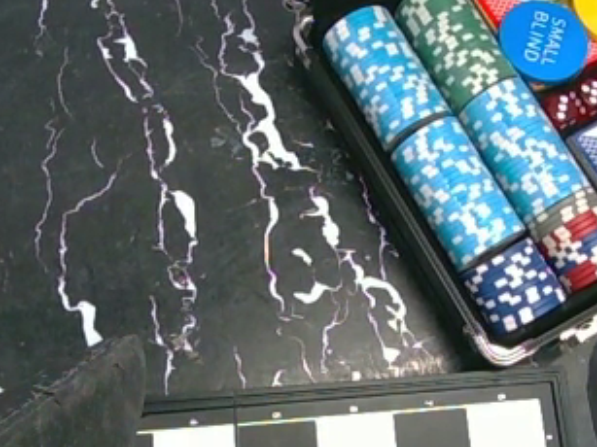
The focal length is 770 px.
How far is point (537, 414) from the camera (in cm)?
36.2
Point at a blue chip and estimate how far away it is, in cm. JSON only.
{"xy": [541, 35], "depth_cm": 41.1}
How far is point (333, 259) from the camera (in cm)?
39.6
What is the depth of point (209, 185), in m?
0.40
